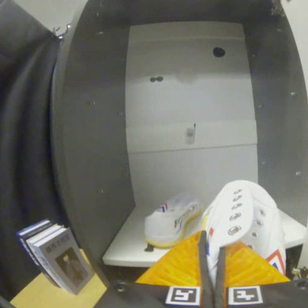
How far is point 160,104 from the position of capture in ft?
1.660

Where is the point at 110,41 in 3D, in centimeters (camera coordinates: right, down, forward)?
(-11.8, -27.9, 38.2)

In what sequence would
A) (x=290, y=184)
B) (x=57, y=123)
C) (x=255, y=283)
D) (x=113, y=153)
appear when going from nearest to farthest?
(x=255, y=283)
(x=57, y=123)
(x=290, y=184)
(x=113, y=153)

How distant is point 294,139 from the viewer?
29.0 centimetres

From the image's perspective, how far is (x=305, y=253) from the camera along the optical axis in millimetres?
230

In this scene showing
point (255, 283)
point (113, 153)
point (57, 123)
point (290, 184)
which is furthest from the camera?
point (113, 153)

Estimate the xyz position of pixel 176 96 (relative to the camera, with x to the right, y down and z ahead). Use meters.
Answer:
(0.051, -0.170, 0.500)

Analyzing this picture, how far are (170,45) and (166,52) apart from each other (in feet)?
0.086

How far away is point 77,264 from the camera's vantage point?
545 mm

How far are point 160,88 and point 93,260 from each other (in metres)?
0.461

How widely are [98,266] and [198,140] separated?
39.7 centimetres

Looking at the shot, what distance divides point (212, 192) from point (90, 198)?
0.336 meters

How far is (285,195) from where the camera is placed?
33.9 centimetres

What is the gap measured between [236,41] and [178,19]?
0.190 meters

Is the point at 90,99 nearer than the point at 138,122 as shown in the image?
Yes

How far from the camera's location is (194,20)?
47.2 cm

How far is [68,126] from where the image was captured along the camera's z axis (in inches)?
10.09

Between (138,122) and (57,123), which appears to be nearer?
(57,123)

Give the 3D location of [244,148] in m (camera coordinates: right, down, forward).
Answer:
(0.235, -0.017, 0.486)

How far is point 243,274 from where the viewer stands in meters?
0.080

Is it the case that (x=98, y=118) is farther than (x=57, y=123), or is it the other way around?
(x=98, y=118)

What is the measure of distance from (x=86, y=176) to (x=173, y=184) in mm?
279

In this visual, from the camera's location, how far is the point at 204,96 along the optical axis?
49.0cm
